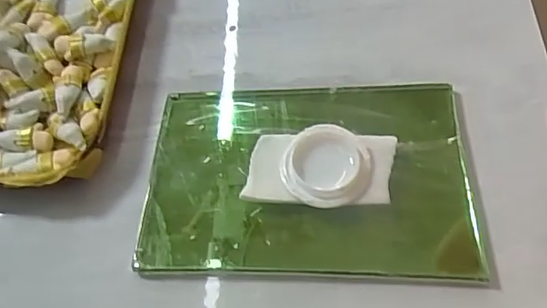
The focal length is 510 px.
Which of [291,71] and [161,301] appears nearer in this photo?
[161,301]

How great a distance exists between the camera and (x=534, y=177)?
0.546 feet

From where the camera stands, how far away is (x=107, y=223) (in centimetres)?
16.7

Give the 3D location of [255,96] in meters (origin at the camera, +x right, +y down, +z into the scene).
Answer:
(-0.007, -0.021, 0.183)

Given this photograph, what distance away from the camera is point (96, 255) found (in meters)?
0.162

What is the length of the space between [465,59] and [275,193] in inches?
3.55

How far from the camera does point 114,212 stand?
16.9 centimetres

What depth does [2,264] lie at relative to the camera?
16.1 cm

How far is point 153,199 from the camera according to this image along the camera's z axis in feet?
0.550

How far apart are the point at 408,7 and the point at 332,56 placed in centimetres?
3.9

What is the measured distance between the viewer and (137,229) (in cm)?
16.5

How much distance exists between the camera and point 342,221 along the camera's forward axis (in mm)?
160

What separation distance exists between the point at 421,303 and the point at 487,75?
0.087 m

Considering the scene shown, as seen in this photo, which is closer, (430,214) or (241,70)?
(430,214)

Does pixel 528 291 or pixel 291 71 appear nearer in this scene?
pixel 528 291

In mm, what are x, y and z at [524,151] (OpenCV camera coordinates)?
(84, -1, 171)

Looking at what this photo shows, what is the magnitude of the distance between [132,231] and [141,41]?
7.8 centimetres

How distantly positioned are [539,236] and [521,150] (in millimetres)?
30

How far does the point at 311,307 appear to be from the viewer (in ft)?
0.500

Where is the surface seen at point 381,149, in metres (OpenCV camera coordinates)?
(0.035, -0.002, 0.167)

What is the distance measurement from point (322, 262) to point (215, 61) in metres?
0.088
